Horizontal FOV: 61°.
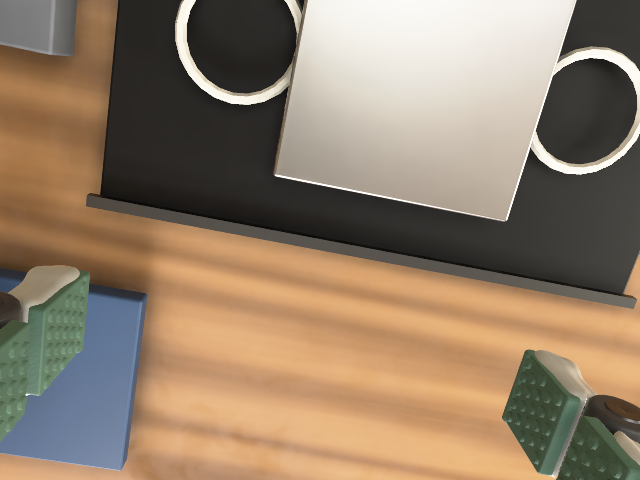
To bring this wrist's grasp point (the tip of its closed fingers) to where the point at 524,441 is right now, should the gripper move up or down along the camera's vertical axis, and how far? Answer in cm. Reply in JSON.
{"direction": "down", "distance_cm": 2.3}

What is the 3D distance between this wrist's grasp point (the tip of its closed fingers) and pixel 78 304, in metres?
0.059

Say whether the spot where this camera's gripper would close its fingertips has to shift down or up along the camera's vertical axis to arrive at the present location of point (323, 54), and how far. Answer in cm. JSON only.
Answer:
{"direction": "up", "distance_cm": 12.7}

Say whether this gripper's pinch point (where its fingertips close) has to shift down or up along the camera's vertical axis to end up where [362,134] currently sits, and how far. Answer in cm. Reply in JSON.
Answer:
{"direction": "up", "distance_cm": 8.7}

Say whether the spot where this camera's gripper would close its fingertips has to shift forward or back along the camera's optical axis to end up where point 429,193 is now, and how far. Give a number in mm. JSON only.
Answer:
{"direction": "forward", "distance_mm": 165}

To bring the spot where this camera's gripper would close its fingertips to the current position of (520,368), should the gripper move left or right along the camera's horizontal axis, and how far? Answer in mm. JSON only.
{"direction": "right", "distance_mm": 58}

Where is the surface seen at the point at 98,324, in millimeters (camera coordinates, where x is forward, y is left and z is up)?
(341, 139, -53)

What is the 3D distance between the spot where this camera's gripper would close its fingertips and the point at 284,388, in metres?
0.249

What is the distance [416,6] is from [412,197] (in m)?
0.102

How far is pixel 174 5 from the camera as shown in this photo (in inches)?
11.70

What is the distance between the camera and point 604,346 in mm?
381

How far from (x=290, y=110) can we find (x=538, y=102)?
0.136 m

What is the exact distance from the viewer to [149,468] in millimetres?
399

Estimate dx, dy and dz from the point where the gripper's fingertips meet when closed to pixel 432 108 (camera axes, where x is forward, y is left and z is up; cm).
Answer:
(15.1, -6.5, 10.1)

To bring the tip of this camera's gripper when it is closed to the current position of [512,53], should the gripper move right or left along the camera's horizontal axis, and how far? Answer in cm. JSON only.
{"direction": "right", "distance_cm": 10.6}

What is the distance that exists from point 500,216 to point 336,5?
0.490 feet

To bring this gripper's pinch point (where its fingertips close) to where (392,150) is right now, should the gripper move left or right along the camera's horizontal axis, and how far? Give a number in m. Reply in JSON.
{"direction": "right", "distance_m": 0.044}

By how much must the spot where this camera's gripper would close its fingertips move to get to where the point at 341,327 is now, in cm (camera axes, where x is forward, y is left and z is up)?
(22.4, -1.8, -3.1)

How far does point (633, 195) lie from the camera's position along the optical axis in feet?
1.107

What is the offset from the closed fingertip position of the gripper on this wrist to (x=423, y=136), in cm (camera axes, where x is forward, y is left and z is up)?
(15.6, -6.1, 8.7)
